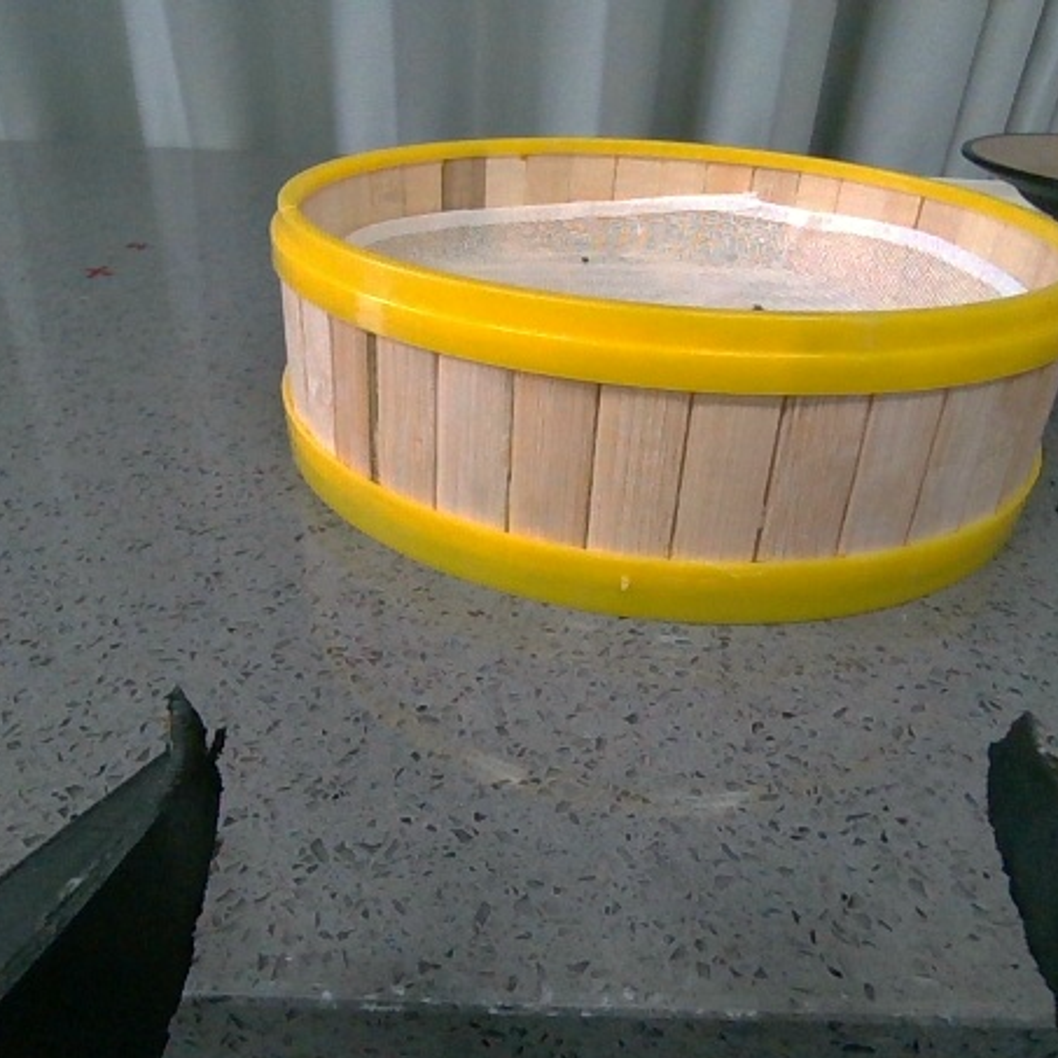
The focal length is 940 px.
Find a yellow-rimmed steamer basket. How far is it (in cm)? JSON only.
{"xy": [620, 456], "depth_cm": 18.3}
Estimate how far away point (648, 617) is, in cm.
20.1
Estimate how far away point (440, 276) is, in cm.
18.3
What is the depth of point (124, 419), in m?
0.279
